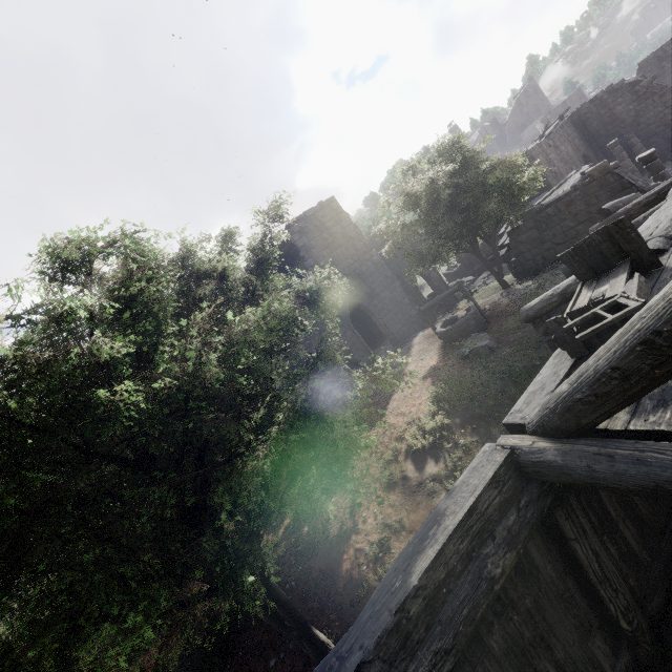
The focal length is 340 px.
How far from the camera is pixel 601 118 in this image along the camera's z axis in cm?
2578

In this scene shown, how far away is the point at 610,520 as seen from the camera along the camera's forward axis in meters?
4.24

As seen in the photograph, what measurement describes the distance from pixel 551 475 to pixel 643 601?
2.87 m

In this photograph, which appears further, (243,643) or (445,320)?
(445,320)

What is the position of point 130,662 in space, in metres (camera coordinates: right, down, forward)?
(-5.40, 8.57, 8.84)

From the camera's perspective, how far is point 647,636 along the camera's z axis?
3.99 metres

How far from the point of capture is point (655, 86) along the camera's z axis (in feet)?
75.6

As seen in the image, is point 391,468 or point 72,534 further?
point 391,468

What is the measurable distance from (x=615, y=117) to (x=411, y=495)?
108 ft

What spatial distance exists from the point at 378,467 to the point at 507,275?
720 inches

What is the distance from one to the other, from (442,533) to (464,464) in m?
5.07

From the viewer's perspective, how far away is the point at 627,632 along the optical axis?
3.93 m

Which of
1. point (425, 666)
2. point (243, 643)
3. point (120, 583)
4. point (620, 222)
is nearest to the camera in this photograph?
point (425, 666)

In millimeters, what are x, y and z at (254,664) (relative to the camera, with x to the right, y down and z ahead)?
(-1585, 6390, 6543)

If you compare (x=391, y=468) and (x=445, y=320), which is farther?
(x=445, y=320)

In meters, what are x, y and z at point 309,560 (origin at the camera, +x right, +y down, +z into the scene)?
(-0.61, 5.14, 7.71)

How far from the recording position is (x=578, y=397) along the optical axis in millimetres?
2812

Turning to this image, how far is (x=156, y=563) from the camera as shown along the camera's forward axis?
4121 mm

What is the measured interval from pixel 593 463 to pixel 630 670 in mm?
3249

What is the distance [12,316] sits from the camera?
2.57 metres

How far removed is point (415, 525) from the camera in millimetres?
7098

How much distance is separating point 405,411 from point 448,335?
4.81 meters

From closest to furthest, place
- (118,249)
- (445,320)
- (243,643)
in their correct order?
(118,249) < (243,643) < (445,320)
